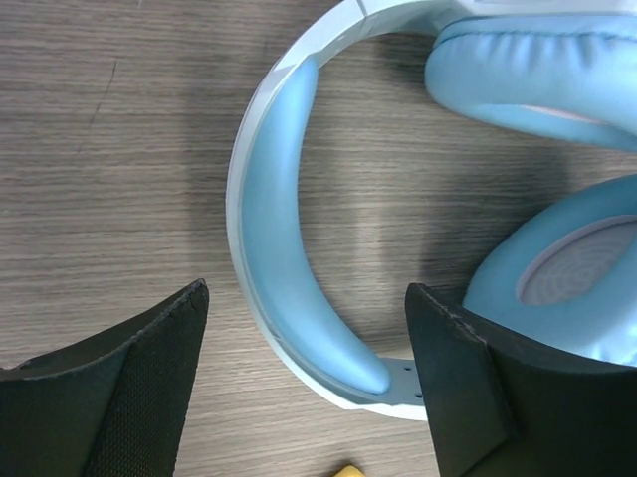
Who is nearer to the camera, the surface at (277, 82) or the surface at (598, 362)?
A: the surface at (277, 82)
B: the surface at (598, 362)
B

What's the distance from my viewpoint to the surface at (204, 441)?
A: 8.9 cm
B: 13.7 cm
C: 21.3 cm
C

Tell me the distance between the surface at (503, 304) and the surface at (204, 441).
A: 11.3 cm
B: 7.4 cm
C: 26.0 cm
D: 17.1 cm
D

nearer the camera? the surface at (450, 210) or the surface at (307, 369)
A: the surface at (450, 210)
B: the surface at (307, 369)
B

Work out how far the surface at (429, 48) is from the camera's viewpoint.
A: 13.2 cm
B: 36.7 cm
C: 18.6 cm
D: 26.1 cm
C

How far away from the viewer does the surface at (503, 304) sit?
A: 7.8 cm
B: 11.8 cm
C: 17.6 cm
C

